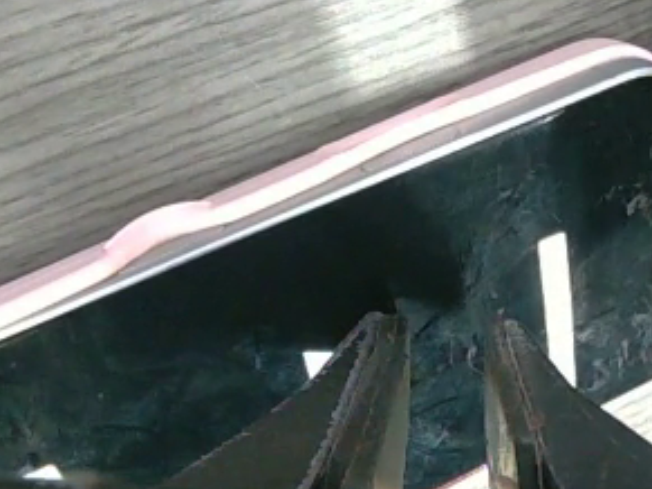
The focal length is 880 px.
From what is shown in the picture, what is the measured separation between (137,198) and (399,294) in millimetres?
46

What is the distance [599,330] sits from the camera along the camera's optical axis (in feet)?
0.549

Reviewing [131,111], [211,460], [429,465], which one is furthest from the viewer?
[429,465]

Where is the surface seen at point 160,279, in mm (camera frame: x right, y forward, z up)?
(-25, 140, -5)

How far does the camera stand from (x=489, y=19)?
5.96 inches

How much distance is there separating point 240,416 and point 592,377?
0.070 metres

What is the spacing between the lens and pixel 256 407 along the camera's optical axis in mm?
155

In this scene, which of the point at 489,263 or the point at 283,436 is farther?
the point at 489,263

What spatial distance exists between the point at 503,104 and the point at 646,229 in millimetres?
38

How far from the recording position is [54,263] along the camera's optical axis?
14.7cm

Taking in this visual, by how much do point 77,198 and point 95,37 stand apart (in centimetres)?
2.6

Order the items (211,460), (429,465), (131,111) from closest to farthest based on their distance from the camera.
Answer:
(211,460)
(131,111)
(429,465)

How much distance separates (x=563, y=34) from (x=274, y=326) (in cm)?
7.4

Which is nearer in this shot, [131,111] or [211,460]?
[211,460]

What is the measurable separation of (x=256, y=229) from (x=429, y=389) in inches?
1.91

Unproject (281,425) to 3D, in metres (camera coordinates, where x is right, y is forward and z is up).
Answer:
(-0.004, 0.095, -0.019)

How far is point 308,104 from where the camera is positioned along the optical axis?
0.489ft

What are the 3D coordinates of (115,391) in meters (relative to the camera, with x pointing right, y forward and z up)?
(-0.033, 0.146, -0.023)

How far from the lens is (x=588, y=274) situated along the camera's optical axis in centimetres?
16.1

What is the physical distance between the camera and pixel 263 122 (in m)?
0.148

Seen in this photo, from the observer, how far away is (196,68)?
14.2 centimetres

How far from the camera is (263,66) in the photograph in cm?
14.5

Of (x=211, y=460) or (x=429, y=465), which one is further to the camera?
(x=429, y=465)
